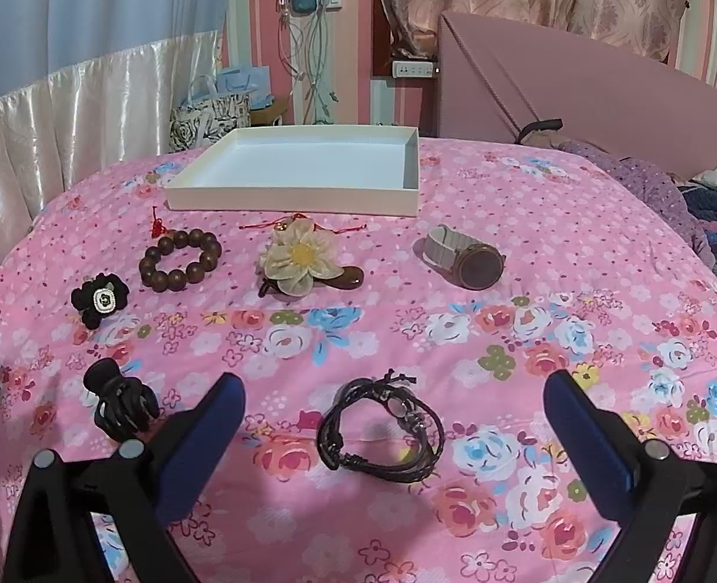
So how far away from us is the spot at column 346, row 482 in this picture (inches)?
About 7.3 inches.
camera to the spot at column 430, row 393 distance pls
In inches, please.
About 9.0 inches.
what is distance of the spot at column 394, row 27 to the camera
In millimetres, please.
About 1001 millimetres.
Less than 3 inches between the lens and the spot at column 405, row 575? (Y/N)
N.
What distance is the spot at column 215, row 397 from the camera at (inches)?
About 3.7 inches.
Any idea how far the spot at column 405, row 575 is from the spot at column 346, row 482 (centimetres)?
About 6.4 centimetres.
